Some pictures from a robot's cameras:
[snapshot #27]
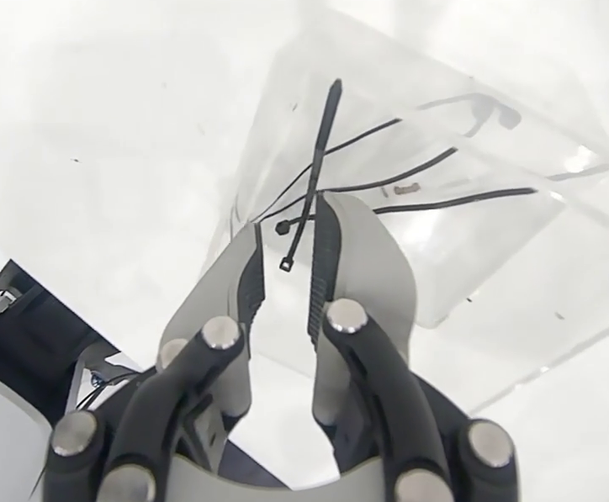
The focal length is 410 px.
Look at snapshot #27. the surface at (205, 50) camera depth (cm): 11.4
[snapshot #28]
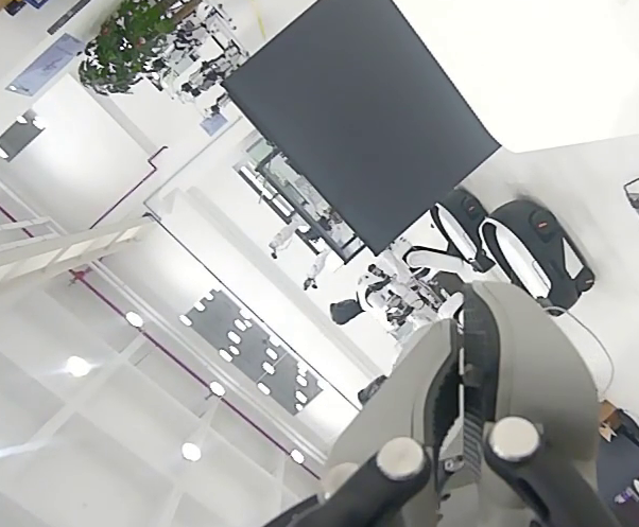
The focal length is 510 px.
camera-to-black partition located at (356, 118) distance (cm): 183.2
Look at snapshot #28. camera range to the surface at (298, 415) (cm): 715.3
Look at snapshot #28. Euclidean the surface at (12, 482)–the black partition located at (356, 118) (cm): 443.2
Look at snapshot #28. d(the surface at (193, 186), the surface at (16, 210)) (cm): 188.7
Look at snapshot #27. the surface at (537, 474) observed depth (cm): 21.5
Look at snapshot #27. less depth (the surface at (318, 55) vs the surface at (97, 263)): surface at (318, 55)
